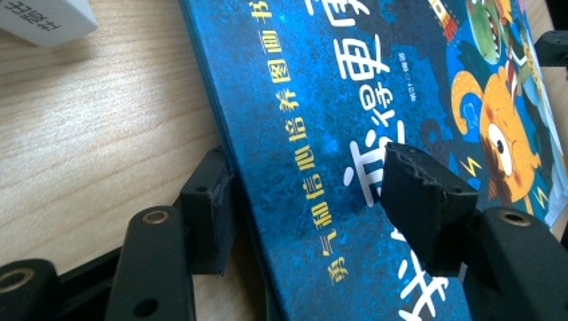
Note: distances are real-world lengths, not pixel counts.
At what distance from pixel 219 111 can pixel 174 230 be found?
0.034 meters

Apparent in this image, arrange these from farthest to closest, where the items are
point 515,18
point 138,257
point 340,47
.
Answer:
point 515,18
point 340,47
point 138,257

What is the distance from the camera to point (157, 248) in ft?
0.190

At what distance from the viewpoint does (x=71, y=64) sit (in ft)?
0.283

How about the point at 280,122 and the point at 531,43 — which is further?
the point at 531,43

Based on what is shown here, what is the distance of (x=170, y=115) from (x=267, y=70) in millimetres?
38

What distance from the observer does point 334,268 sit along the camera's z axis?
0.302 feet

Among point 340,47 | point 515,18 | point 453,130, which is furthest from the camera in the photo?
point 515,18

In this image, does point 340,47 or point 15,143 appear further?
point 340,47

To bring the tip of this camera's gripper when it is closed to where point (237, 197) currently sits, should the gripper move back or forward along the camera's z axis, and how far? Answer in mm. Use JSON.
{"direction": "back", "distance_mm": 29}

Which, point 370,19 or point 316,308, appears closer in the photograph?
point 316,308

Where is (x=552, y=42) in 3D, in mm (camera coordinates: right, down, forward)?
(217, -96, 234)

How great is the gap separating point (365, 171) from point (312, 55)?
4.3 cm

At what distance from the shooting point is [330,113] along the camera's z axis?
0.097 m

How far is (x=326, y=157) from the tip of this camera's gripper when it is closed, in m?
0.018

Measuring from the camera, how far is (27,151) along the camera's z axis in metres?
0.078

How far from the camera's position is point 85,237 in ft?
0.271

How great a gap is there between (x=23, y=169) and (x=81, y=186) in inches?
0.54

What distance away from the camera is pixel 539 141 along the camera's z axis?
0.217 meters

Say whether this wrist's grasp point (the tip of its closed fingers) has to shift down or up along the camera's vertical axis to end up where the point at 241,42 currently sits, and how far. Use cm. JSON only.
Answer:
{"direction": "up", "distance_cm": 3.7}

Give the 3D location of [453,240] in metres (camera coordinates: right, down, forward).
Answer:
(0.042, 0.020, 0.072)

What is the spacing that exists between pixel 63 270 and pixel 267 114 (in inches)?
2.80

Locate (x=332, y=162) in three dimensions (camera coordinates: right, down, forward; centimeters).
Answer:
(1.6, 0.1, 9.5)

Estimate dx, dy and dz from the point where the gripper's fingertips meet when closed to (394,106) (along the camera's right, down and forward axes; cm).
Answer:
(3.4, -2.4, 0.5)

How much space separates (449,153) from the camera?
0.138 metres

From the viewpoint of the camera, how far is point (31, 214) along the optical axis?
3.03 inches

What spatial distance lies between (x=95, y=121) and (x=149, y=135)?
0.016 m
